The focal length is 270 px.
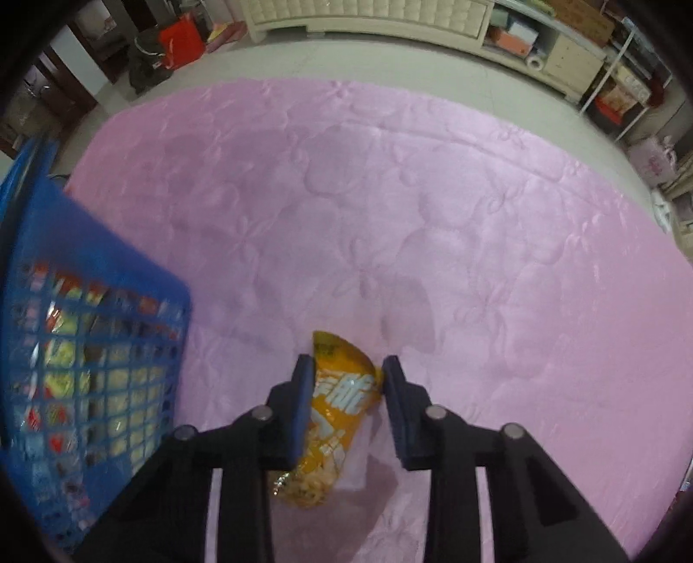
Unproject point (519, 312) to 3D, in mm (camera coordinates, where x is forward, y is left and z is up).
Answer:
(118, -90, -10)

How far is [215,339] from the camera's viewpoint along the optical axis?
4.91 inches

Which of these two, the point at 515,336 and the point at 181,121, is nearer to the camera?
the point at 515,336

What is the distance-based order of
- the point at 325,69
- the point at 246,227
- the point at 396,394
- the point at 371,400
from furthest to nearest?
the point at 325,69
the point at 246,227
the point at 371,400
the point at 396,394

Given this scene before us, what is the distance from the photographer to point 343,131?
146mm

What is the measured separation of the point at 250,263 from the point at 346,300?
54mm

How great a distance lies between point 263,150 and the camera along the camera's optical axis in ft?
0.484

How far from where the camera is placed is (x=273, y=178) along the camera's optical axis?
142 mm

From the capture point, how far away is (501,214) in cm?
13.0

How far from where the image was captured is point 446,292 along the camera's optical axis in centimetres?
12.3

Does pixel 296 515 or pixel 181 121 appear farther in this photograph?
pixel 181 121

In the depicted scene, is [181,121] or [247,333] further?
[181,121]

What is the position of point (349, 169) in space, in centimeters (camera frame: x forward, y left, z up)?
(14.0, -0.1, 7.1)

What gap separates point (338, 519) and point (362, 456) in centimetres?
4.3

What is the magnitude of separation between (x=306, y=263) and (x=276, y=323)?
3.3cm

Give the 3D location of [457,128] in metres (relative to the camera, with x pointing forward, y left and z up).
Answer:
(0.144, -0.074, 0.112)

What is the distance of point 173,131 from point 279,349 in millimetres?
213

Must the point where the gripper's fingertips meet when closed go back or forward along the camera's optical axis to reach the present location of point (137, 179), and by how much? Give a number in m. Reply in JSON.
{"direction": "forward", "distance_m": 0.026}

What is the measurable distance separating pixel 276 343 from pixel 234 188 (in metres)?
0.097

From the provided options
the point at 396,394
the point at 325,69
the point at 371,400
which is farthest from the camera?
the point at 325,69

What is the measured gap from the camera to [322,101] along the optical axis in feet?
0.507

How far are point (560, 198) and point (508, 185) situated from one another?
47mm

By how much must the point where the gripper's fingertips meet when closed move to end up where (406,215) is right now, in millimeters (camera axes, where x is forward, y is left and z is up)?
(3, -30, 78)

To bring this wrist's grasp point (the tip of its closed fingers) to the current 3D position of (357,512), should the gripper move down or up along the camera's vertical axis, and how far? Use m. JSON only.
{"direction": "down", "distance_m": 0.077}

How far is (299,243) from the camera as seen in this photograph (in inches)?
5.22

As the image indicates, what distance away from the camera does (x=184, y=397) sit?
0.389ft

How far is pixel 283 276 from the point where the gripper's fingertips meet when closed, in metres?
0.056
